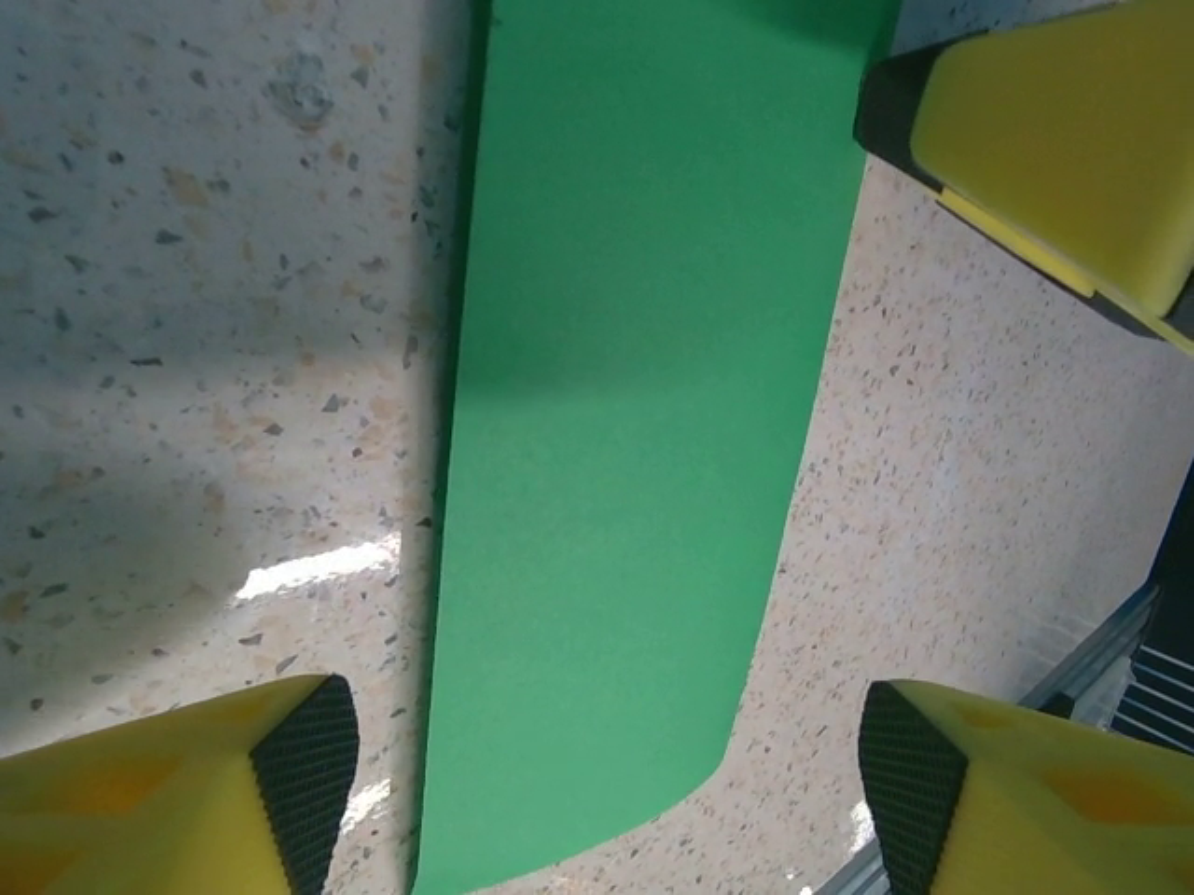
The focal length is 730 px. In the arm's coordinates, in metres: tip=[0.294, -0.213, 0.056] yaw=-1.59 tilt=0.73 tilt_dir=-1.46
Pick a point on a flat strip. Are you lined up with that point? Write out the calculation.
Flat strip: pixel (635, 429)
Going straight down, the gripper lands at: (446, 581)
Gap right in the picture ≈ 0.043 m
Gap up in the picture ≈ 0.017 m
Picture right, in the arm's axes = (cos(yaw), sin(yaw)) = (cos(-1.59), sin(-1.59)) = (-0.019, -1.000)
Picture up, in the arm's axes = (-sin(yaw), cos(yaw)) = (1.000, -0.019)
Move = gap right × picture right + gap up × picture up = 0.043 × (-0.019, -1.000) + 0.017 × (1.000, -0.019) = (0.016, -0.043) m
Target = tip + move = (0.294, -0.213) + (0.016, -0.043) = (0.310, -0.256) m
Length of the move = √(0.016² + (-0.043)²) = 0.046 m
Lined up (within 0.02 m)? 0.046 ≥ 0.02, so no
